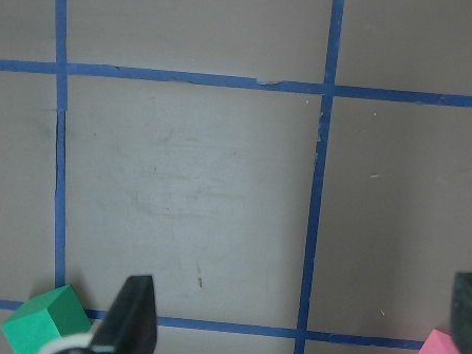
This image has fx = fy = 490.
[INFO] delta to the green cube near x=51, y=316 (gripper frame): left: 8.0 inches / down: 5.7 inches / forward: 9.3 inches
